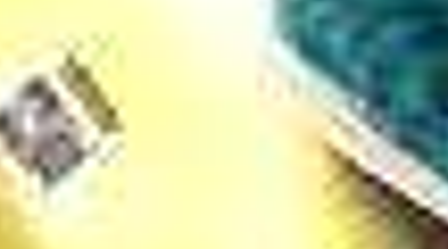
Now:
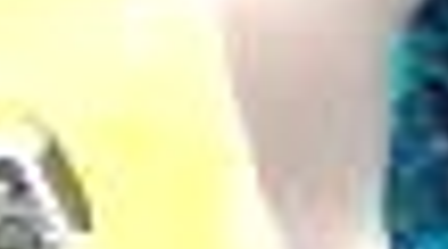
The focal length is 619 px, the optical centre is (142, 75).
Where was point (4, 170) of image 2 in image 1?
[35, 89]
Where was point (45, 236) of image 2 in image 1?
[81, 141]
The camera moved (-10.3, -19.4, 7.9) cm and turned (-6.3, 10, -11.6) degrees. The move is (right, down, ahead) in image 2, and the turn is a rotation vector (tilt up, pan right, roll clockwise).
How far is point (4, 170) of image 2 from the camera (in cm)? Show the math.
In image 1: (35, 89)
Lens distortion: small
With the camera's turn undone = (35, 89) rotated by (6.3, -10, 11.6) degrees = (-75, -14)
Disparity in y = -14 - 170 = -184 px
Pixels from centre = -14 - 75 = -89 px
Depth = (focal length * move down - pixels from centre * move ahead) / disparity = (619 * (-19.4) - (-89) * 7.9) / (-184) = (-12008.6 - (-703.1)) / (-184) = -11305.5 / (-184) = 61.4 cm
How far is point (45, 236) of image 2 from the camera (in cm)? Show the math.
In image 1: (81, 141)
Lens distortion: small
With the camera's turn undone = (81, 141) rotated by (6.3, -10, 11.6) degrees = (-36, 49)
Disparity in y = 49 - 236 = -187 px
Pixels from centre = 49 - 75 = -26 px
Depth = (focal length * move down - pixels from centre * move ahead) / disparity = (619 * (-19.4) - (-26) * 7.9) / (-187) = (-12008.6 - (-205.4)) / (-187) = -11803.2 / (-187) = 63.1 cm
